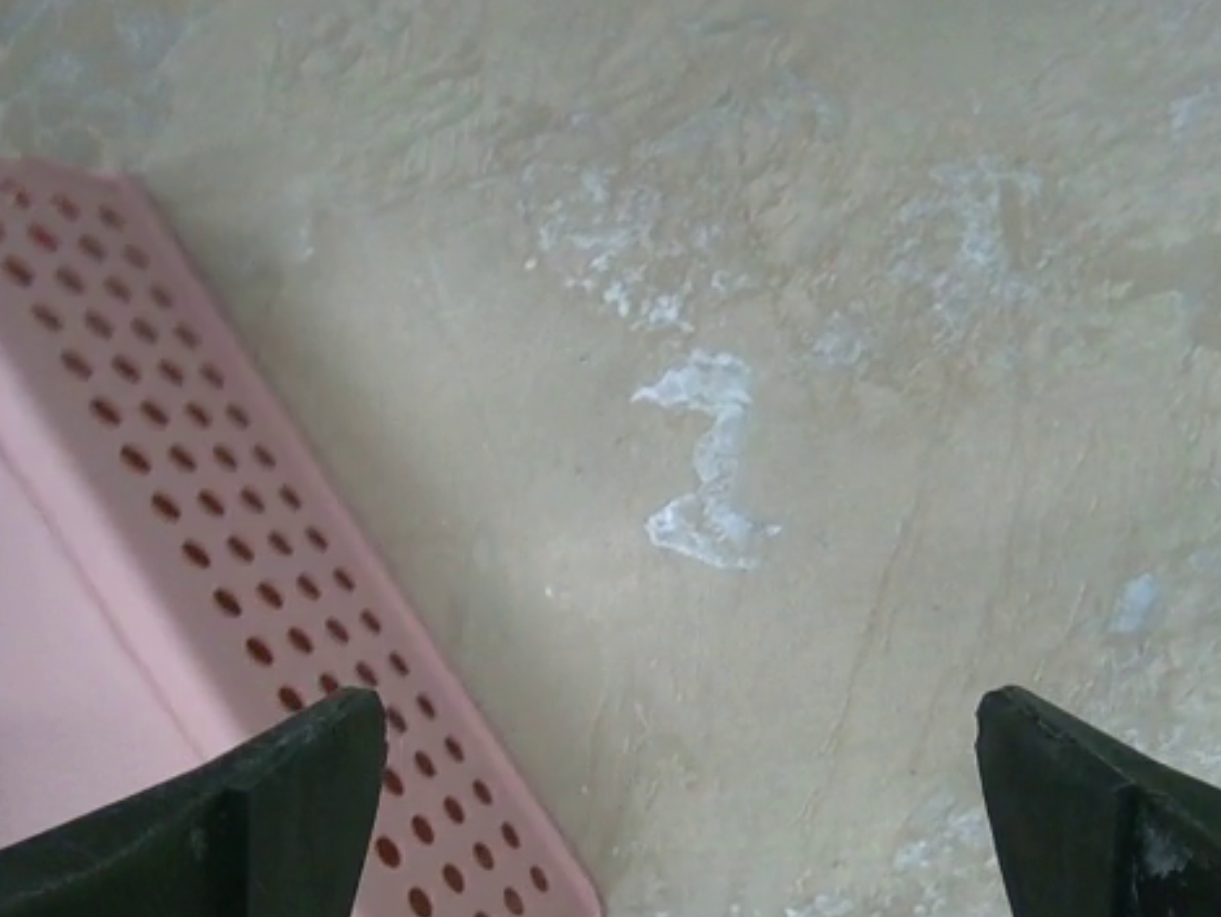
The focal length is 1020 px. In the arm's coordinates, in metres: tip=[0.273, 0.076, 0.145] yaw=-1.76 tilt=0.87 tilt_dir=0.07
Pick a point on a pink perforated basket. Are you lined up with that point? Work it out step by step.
Pink perforated basket: at (107, 567)
Where the gripper would land, going straight down: (825, 628)
Gap right in the picture ≈ -0.155 m
Gap up in the picture ≈ 0.019 m
Picture right, in the arm's axes = (cos(yaw), sin(yaw)) = (cos(-1.76), sin(-1.76)) = (-0.188, -0.982)
Picture up, in the arm's axes = (-sin(yaw), cos(yaw)) = (0.982, -0.188)
Move = gap right × picture right + gap up × picture up = -0.155 × (-0.188, -0.982) + 0.019 × (0.982, -0.188) = (0.048, 0.149) m
Target = tip + move = (0.273, 0.076) + (0.048, 0.149) = (0.321, 0.225) m
Length of the move = √(0.048² + 0.149²) = 0.157 m
Lined up (within 0.02 m)? 0.157 ≥ 0.02, so no
